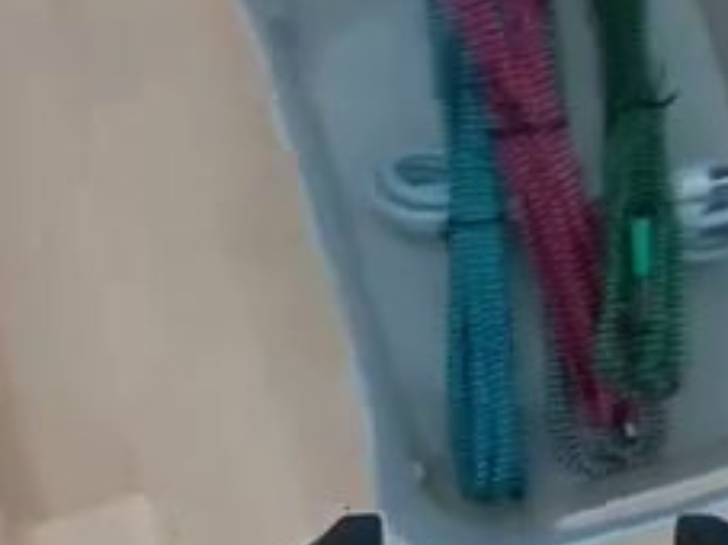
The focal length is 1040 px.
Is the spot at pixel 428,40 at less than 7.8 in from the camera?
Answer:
No.
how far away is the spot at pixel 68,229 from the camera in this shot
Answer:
The spot at pixel 68,229 sits about 13.6 in away.
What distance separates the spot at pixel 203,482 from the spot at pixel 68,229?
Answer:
Looks like 3.6 in.
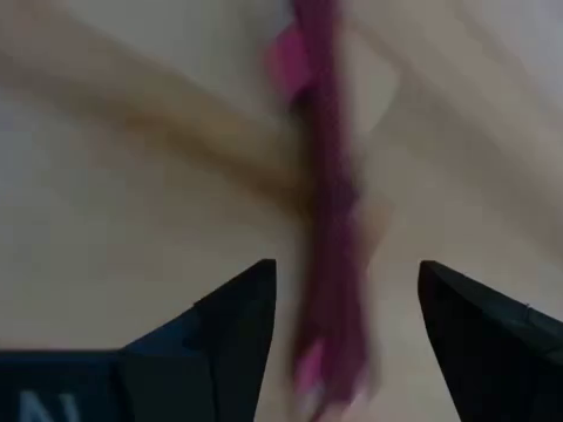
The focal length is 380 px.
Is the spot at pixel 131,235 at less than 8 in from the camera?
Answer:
Yes.
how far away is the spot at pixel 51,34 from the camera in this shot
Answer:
The spot at pixel 51,34 sits about 4.0 in away.
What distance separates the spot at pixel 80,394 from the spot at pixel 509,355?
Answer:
Looks like 2.5 in.
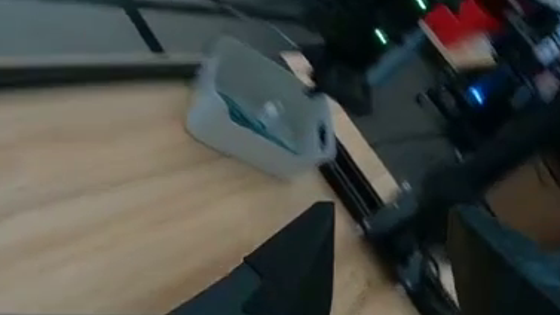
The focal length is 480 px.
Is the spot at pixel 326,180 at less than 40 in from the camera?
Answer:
Yes.
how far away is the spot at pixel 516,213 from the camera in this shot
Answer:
The spot at pixel 516,213 sits about 83.0 in away.
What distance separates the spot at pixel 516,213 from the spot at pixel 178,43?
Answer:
Looks like 68.4 in.
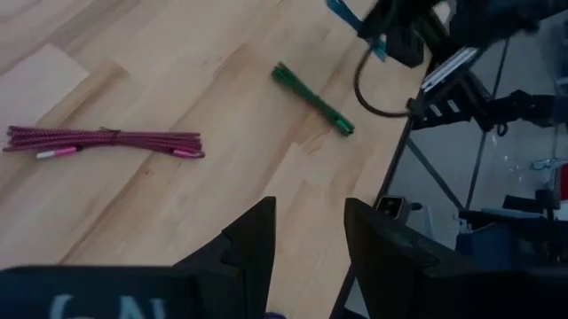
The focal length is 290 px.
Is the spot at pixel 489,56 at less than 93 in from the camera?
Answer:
No.
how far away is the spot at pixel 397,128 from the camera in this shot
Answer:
The spot at pixel 397,128 sits about 22.3 in away.
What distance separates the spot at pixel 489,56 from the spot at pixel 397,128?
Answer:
Looks like 126.6 in.
